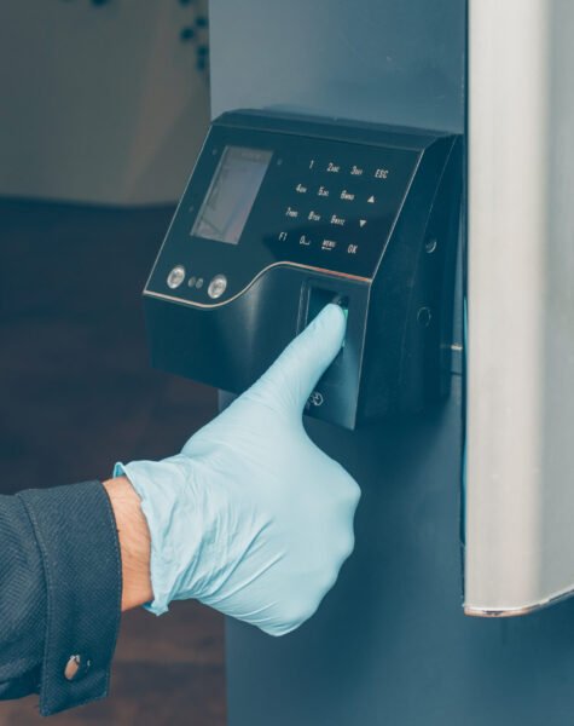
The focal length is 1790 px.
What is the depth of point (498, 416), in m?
0.793
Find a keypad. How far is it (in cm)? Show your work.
Position in the image: (331, 205)
Edge pixels: (276, 237), (390, 172)
Apparent size = √((390 - 276)² + (237 - 172)²) = 131 px
Actual size ≈ 6.6 cm
Distance = focal length · actual size / apparent size = 1790 · 6.6 / 131 = 90.2 cm
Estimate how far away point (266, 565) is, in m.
0.922
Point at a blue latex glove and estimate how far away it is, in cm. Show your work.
Position in the image: (254, 499)
Edge pixels: (215, 608), (329, 305)
Apparent size = √((329 - 215)² + (608 - 305)²) = 324 px
Actual size ≈ 16.6 cm
Distance = focal length · actual size / apparent size = 1790 · 16.6 / 324 = 91.7 cm
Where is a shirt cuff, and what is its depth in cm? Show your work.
Position in the image: (77, 591)
Edge pixels: (75, 484), (80, 704)
Apparent size = √((80 - 75)² + (704 - 484)²) = 220 px
Actual size ≈ 10.7 cm
Distance = focal length · actual size / apparent size = 1790 · 10.7 / 220 = 87.1 cm
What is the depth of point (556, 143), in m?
0.766
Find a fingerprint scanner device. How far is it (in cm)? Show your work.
Position in the image: (313, 257)
Edge pixels: (146, 286), (456, 235)
Apparent size = √((456 - 146)² + (286 - 235)²) = 314 px
Actual size ≈ 16.0 cm
Distance = focal length · actual size / apparent size = 1790 · 16.0 / 314 = 91.2 cm
